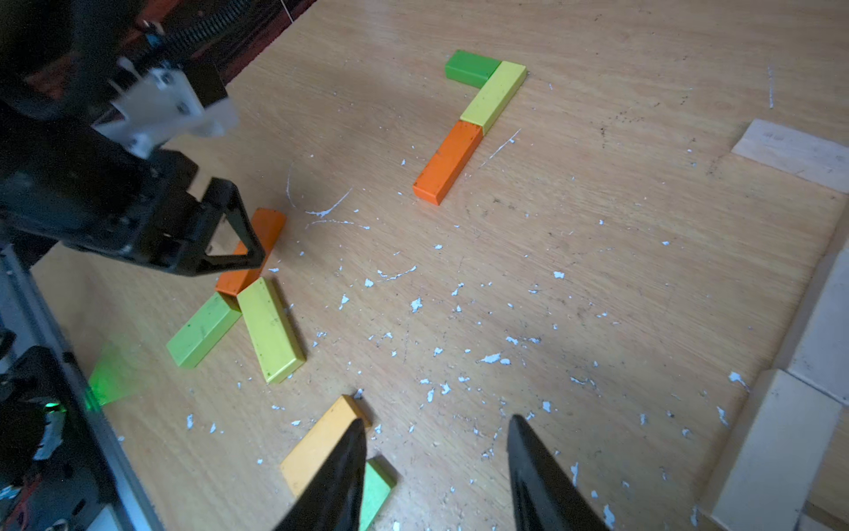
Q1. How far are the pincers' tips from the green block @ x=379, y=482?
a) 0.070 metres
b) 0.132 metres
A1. b

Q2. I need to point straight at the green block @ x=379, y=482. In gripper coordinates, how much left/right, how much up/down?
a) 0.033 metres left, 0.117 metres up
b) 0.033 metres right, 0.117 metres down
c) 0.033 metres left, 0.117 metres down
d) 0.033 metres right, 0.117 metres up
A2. c

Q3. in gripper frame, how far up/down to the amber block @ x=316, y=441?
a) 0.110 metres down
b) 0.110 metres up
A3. a

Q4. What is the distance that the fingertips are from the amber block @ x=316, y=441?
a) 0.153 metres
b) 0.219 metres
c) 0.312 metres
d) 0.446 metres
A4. a

